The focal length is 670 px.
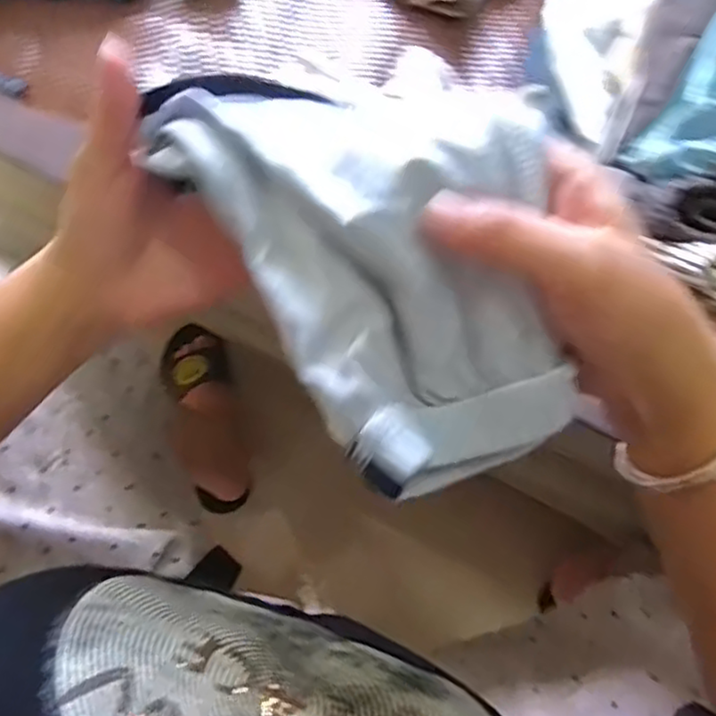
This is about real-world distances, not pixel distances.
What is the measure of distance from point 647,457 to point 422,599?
1.366 m

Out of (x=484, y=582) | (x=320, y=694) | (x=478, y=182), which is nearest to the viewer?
(x=478, y=182)

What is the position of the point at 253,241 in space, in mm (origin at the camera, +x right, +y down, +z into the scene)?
(-41, -46, 256)

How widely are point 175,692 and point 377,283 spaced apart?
162mm

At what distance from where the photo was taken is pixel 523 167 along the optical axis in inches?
9.70

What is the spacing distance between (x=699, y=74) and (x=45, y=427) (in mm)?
504

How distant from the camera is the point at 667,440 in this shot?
0.275 m

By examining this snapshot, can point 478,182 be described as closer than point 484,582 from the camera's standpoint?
Yes

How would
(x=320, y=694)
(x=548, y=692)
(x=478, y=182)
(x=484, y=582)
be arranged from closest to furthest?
(x=478, y=182) → (x=320, y=694) → (x=548, y=692) → (x=484, y=582)

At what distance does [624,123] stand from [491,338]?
0.280 m

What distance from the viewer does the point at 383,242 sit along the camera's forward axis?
248 mm

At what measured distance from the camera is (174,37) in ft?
1.625

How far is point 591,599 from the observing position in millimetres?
539

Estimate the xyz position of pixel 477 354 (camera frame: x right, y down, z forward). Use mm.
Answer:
(45, -3, 267)

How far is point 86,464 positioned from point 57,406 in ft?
0.155

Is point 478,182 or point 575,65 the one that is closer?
point 478,182

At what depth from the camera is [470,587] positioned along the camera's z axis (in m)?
1.552

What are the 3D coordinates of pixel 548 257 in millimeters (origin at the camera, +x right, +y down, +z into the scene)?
(63, -35, 232)

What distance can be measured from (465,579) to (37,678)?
4.636 ft

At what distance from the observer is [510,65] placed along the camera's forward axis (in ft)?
1.775

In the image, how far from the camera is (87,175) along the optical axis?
0.273 meters

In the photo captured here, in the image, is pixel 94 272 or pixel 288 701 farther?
pixel 94 272

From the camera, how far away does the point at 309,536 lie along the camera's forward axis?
5.163 ft
